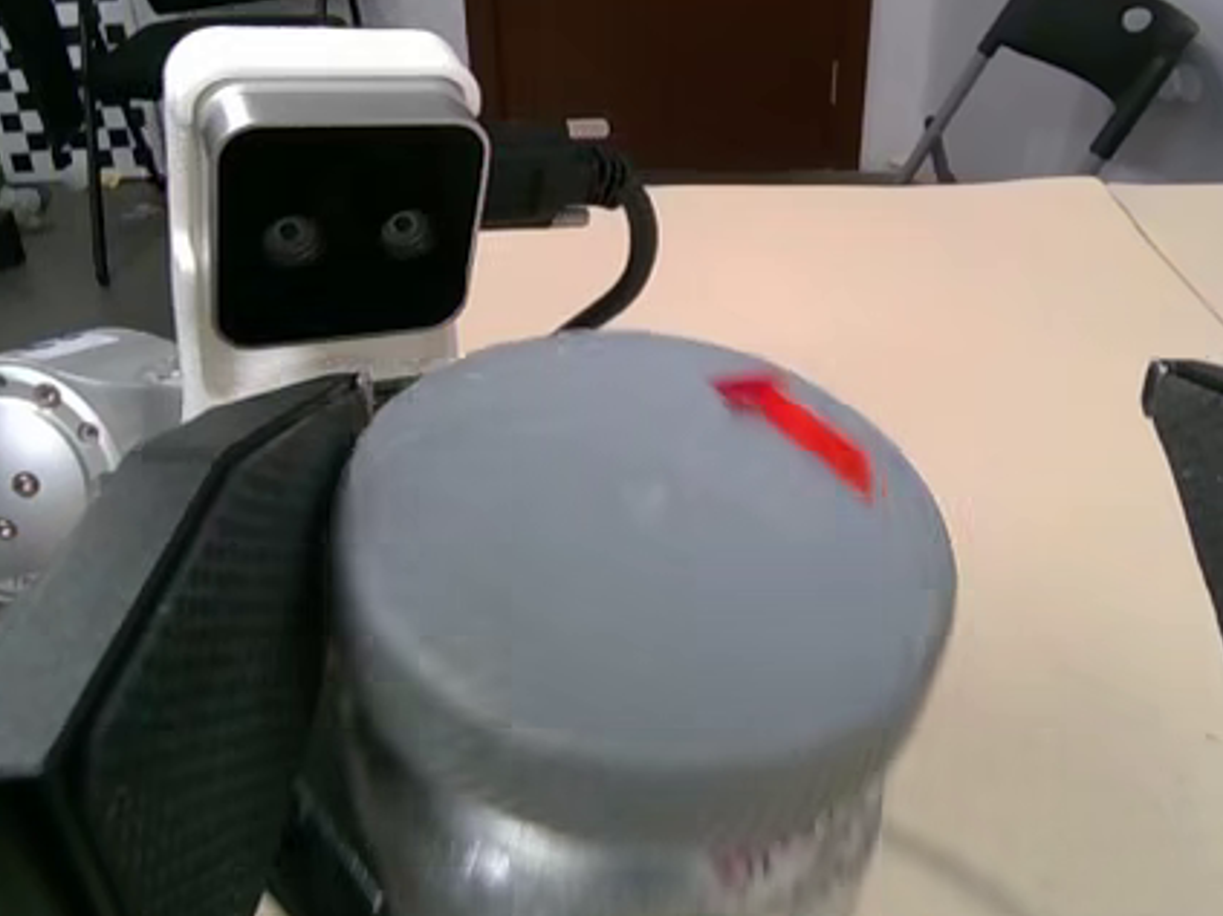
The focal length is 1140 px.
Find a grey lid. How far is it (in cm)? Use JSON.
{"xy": [628, 622], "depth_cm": 7.9}
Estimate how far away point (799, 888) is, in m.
0.082
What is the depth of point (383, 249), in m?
0.178
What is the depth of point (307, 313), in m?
0.178
